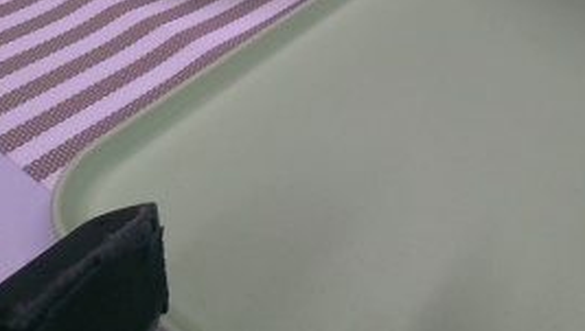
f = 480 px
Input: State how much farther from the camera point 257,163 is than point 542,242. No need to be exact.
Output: 0.03 m
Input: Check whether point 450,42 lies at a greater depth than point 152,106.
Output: yes
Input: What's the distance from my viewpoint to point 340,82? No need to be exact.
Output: 0.23 m
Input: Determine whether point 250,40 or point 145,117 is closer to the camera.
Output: point 145,117
